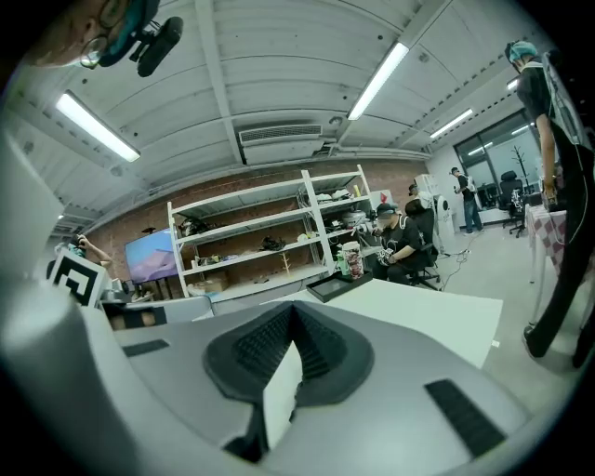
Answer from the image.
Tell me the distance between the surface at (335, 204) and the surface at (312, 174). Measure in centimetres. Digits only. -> 106
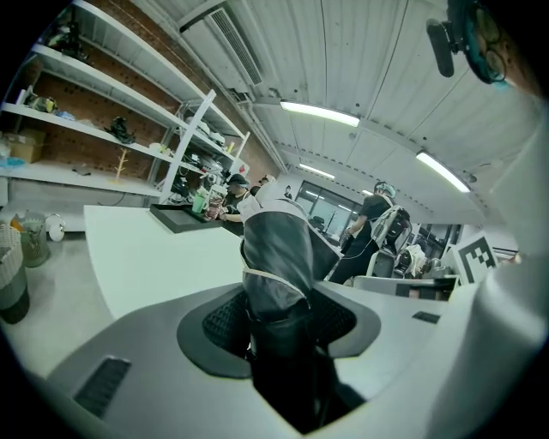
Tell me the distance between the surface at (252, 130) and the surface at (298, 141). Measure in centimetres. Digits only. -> 132
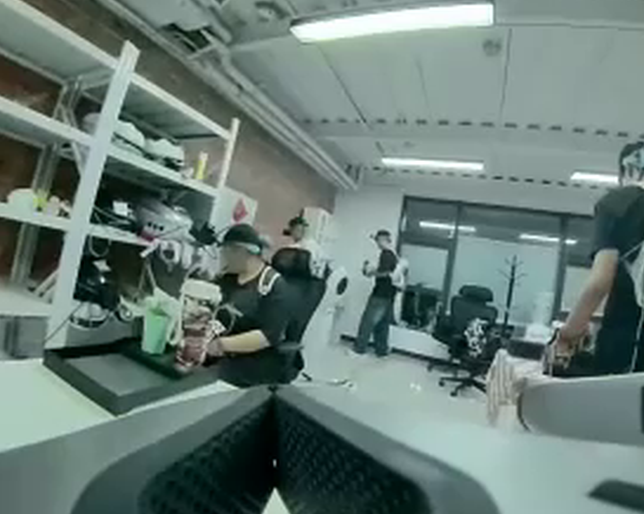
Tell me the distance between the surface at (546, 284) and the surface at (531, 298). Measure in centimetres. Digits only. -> 30
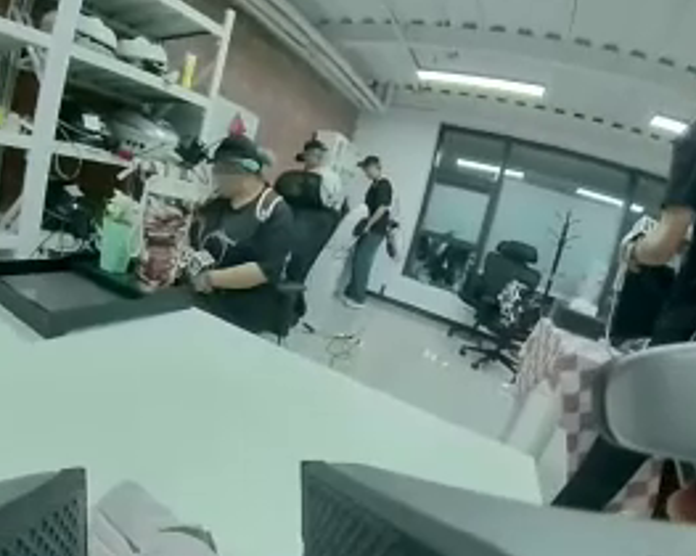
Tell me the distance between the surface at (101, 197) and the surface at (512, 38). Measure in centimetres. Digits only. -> 358
